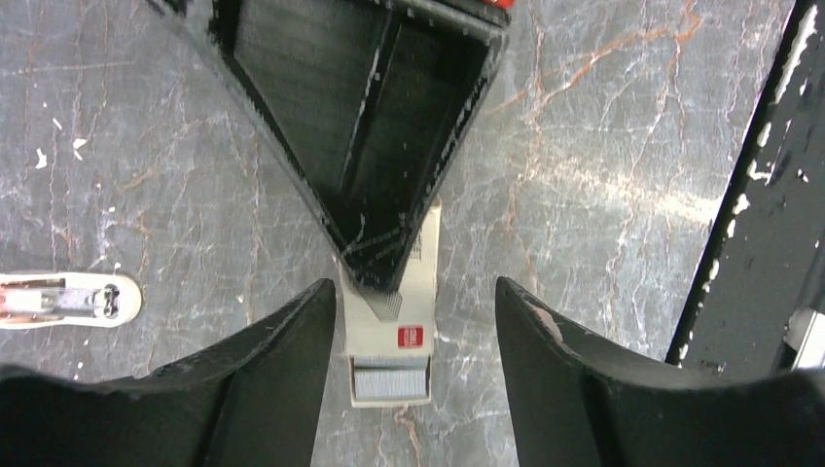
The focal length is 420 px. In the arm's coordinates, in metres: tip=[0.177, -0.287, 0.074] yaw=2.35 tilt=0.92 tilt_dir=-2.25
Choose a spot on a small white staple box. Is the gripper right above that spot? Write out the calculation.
Small white staple box: at (387, 318)
Going straight down, the gripper lands at: (413, 287)
Error right in the picture: about -0.007 m
Error up in the picture: about -0.010 m
Picture right, in the arm's axes = (cos(yaw), sin(yaw)) = (cos(2.35), sin(2.35)) = (-0.703, 0.711)
Picture up, in the arm's axes = (-sin(yaw), cos(yaw)) = (-0.711, -0.703)
Move = error right * picture right + error up * picture up = -0.007 * (-0.703, 0.711) + (-0.010) * (-0.711, -0.703) = (0.012, 0.002) m
Goal = tip + move = (0.177, -0.287) + (0.012, 0.002) = (0.189, -0.285) m
Length of the move = sqrt(0.012^2 + 0.002^2) = 0.012 m
Lined up (within 0.02 m)? 0.012 < 0.02, so yes
